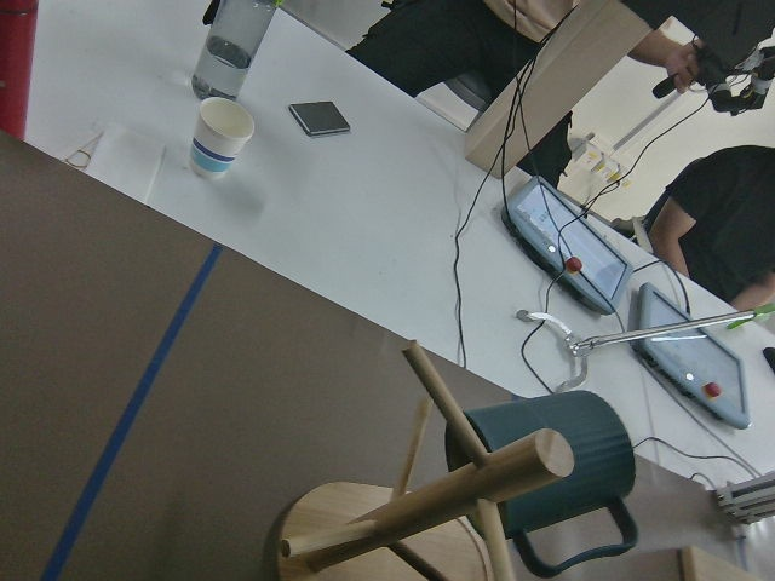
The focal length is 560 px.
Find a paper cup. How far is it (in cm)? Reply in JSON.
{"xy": [222, 134], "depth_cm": 70.7}
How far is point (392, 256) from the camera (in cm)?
89.4
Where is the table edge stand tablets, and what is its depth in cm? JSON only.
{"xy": [569, 247], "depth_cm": 114.4}
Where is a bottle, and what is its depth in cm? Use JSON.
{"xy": [230, 50], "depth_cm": 78.4}
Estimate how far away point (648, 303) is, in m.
1.199
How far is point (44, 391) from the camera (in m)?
0.436
